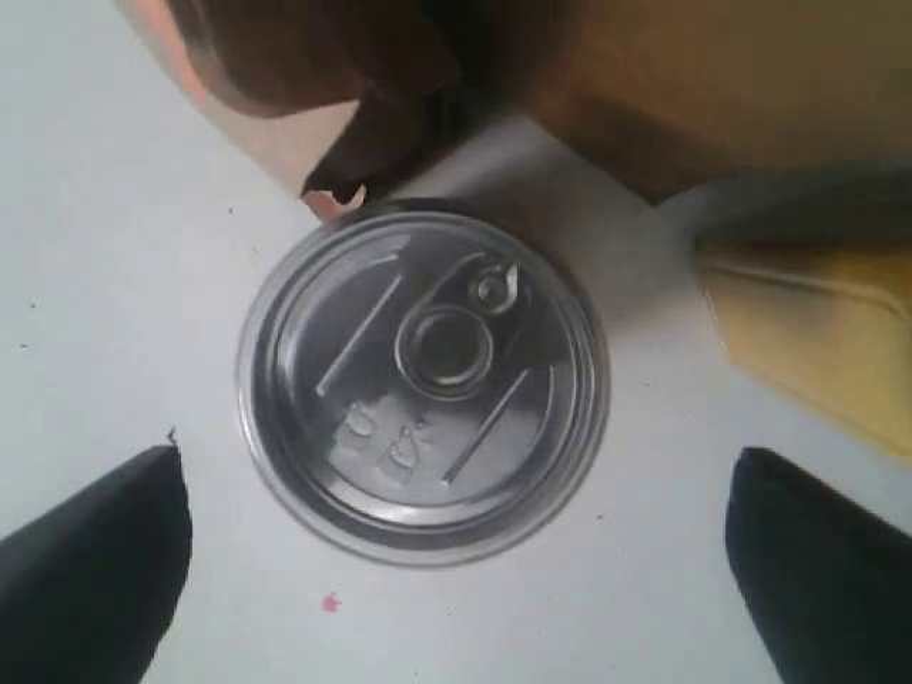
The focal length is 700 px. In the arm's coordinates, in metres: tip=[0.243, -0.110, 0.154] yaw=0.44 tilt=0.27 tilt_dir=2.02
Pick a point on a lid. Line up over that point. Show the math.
Lid: pixel (422, 379)
Going straight down, the gripper lands at: (461, 446)
Error right in the image ≈ -0.008 m
Error up in the image ≈ 0.015 m
Image right, in the arm's axes = (cos(yaw), sin(yaw)) = (cos(0.44), sin(0.44)) = (0.905, 0.426)
Image up, in the arm's axes = (-sin(yaw), cos(yaw)) = (-0.426, 0.905)
Move = error right × image right + error up × image up = -0.008 × (0.905, 0.426) + 0.015 × (-0.426, 0.905) = (-0.014, 0.010) m
Target = tip + move = (0.243, -0.110) + (-0.014, 0.010) = (0.229, -0.100) m
Length of the move = √((-0.014)² + 0.010²) = 0.017 m
Lined up already (within 0.02 m)? 0.017 < 0.02, so yes
